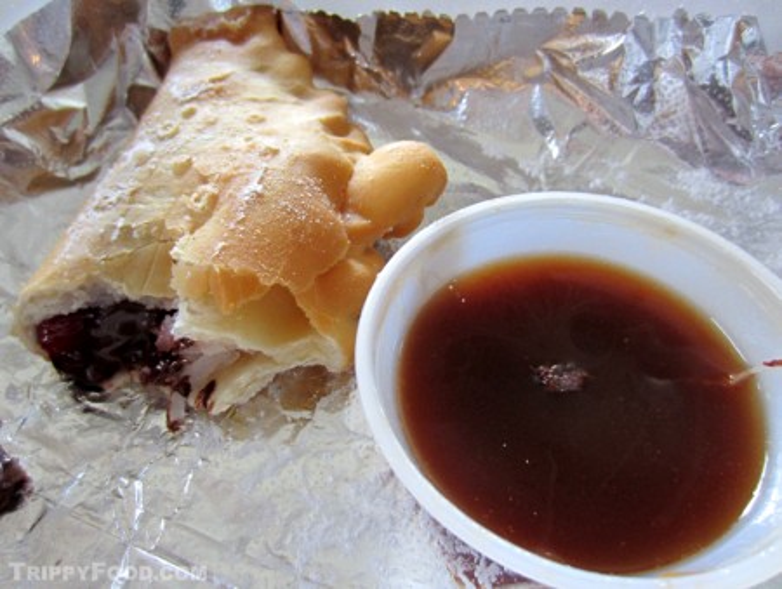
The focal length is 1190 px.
1. Tell me the distance from the viewpoint to the dark brown dipping sauce at pixel [583, 414]. Give it in m. Roughly is fine.
0.20 meters
2. Estimate the real-world distance between the dark chocolate filling at pixel [115, 346] and the golden brown pastry at pixel [228, 228]. Give it in m. Roughly is fine.
0.04 meters
3. Estimate the camera's range to pixel [767, 337]. Give it in m. Roughly is fine.
0.20 meters
4. How far away from the viewer does the dark chocolate filling at pixel [115, 346] sit, in m? Roughly is fine.
0.24 meters
